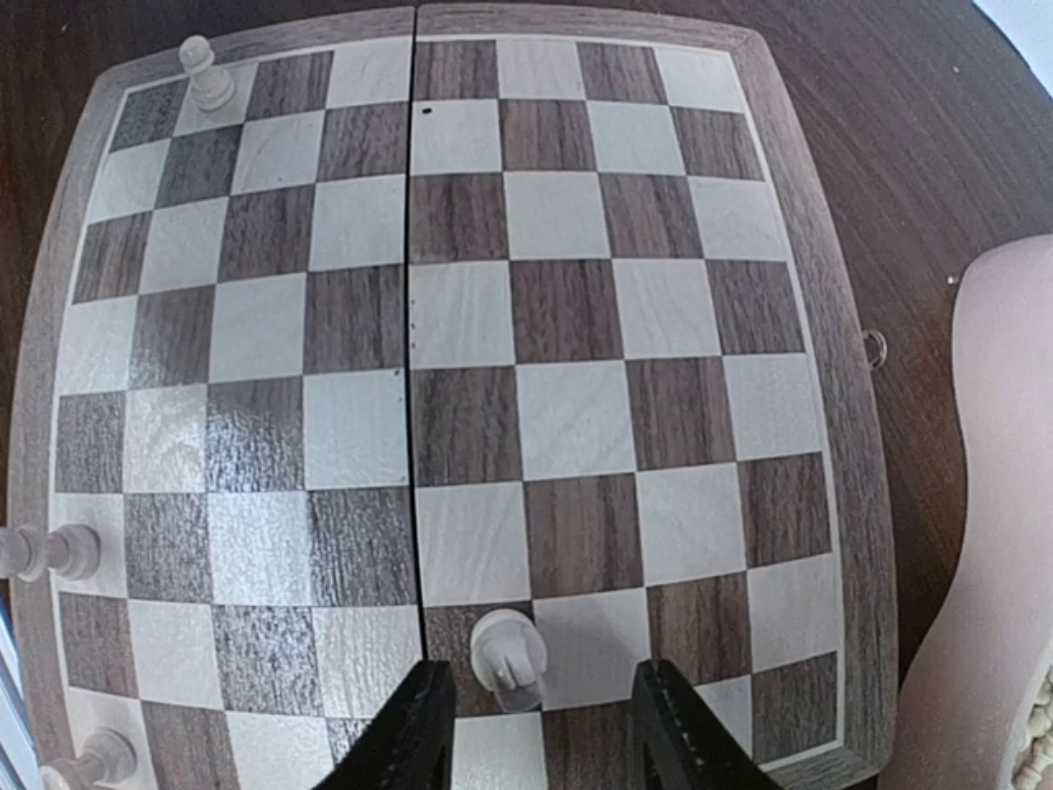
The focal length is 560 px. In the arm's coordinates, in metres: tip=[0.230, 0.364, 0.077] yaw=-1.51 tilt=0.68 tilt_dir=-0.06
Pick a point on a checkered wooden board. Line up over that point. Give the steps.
Checkered wooden board: at (594, 456)
Spot straight below the gripper: (541, 686)
Gap right in the picture ≈ 0.019 m
Gap up in the picture ≈ 0.049 m
Picture right, in the arm's axes = (cos(yaw), sin(yaw)) = (cos(-1.51), sin(-1.51)) = (0.061, -0.998)
Picture up, in the arm's axes = (-sin(yaw), cos(yaw)) = (0.998, 0.061)
Move = gap right · picture right + gap up · picture up = 0.019 · (0.061, -0.998) + 0.049 · (0.998, 0.061) = (0.050, -0.016) m
New position = tip + move = (0.230, 0.364) + (0.050, -0.016) = (0.280, 0.348) m
Length of the move = √(0.050² + (-0.016)²) = 0.052 m
Lined up before moving (within 0.02 m)? 0.052 ≥ 0.02, so no
